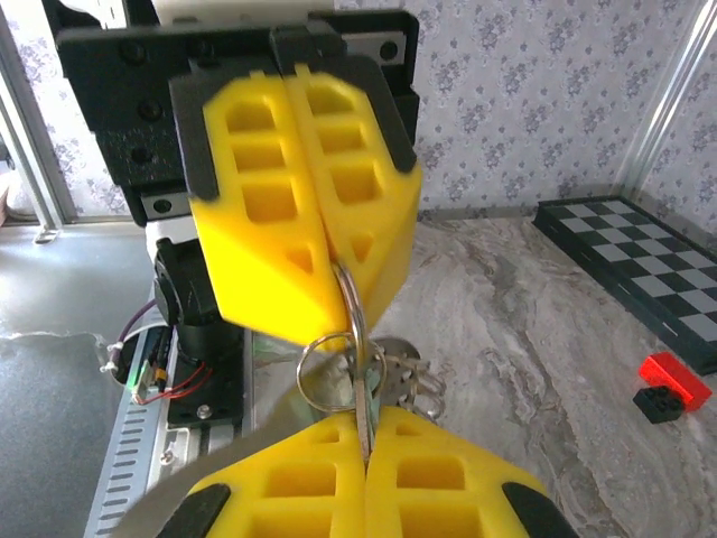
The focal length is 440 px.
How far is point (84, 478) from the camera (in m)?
0.372
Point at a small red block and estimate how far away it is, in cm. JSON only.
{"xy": [661, 369], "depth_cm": 47.6}
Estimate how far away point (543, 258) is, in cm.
69.0
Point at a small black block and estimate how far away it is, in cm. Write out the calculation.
Pixel: (661, 404)
Opposite edges: (645, 389), (675, 419)
Span in pixels = √((675 − 645)² + (419 − 389)²) = 42 px
Physical span ≈ 4.1 cm
Distance from the camera = focal length × physical span ÷ span in pixels = 440 × 4.1 ÷ 42 = 43.0 cm
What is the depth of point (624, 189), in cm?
86.4
